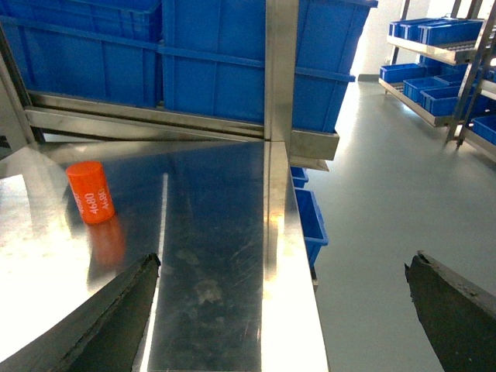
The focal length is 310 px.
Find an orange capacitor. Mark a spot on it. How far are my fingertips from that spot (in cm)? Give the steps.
Where the fingertips would meet: at (280, 263), depth: about 10.1 cm
Orange capacitor: at (89, 193), depth: about 44.2 cm
Ahead = object depth - fingertip depth = 44.2 - 10.1 = 34.1 cm
Right of the fingertips: about -24.1 cm
Down from the fingertips: about -2.2 cm
Distance = sqrt(ahead^2 + right^2 + down^2) = sqrt(34.1^2 + (-24.1)^2 + (-2.2)^2) = 41.8 cm
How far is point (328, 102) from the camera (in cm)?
78.9
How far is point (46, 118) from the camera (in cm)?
74.6
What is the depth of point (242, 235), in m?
0.448
